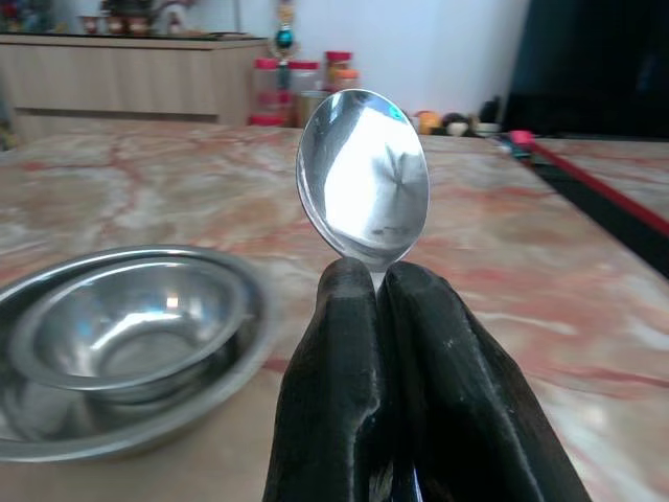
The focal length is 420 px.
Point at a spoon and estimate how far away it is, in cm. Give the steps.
Pixel: (363, 182)
Endpoints: (307, 122), (421, 230)
Span in the image = √((421 − 307)² + (230 − 122)²) = 157 px
Physical span ≈ 4.7 cm
Depth = focal length × physical span / span in the image = 420 × 4.7 / 157 = 12.6 cm
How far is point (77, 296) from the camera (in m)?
0.228
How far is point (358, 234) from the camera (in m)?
0.119
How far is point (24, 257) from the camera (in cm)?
34.8
